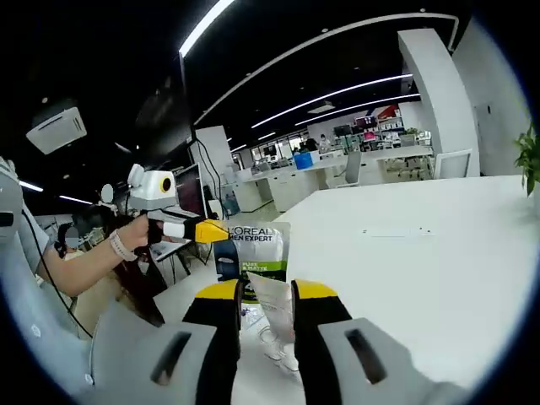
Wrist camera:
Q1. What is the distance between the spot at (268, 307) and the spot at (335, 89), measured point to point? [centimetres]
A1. 487 centimetres

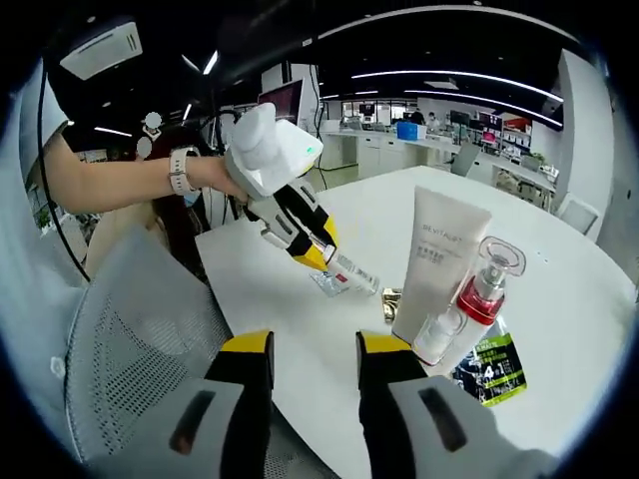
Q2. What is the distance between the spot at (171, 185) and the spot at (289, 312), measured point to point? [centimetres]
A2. 23 centimetres

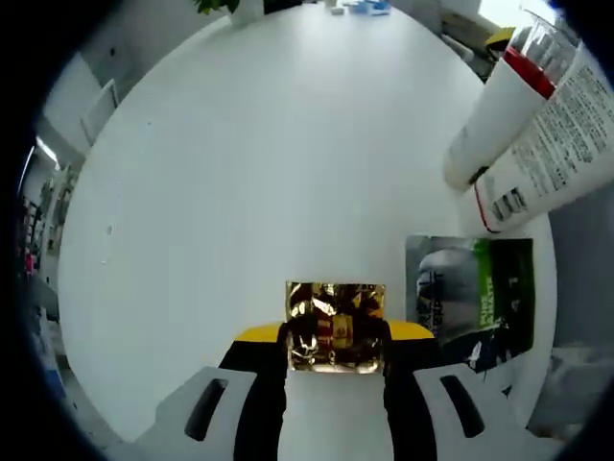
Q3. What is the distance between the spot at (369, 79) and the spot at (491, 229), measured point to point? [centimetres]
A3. 22 centimetres

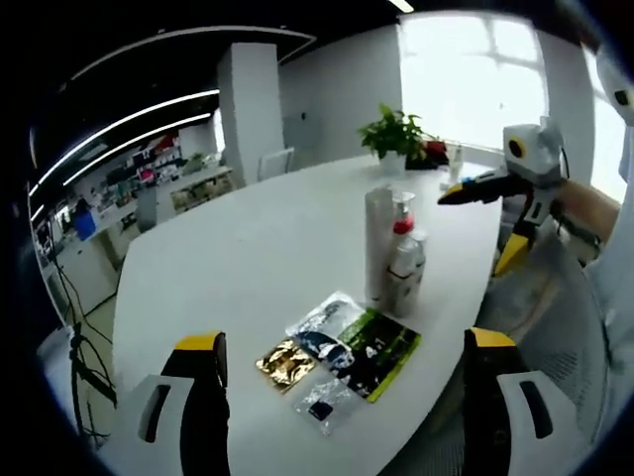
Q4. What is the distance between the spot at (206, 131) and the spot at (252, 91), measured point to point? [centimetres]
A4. 327 centimetres

